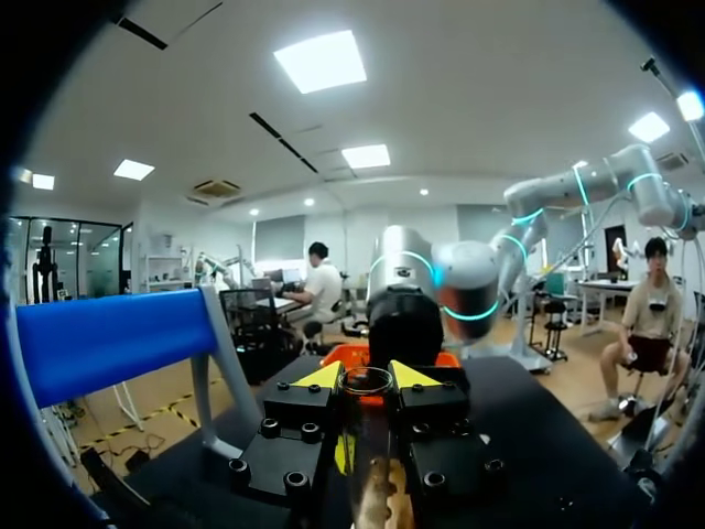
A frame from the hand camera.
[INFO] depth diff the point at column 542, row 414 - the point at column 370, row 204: -16.0 feet
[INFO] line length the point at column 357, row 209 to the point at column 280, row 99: 12.5 feet
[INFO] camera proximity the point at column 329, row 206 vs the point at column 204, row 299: The point at column 204, row 299
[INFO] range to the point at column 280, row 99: 5.2 feet
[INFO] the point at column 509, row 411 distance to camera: 1.1 feet
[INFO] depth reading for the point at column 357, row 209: 17.6 feet
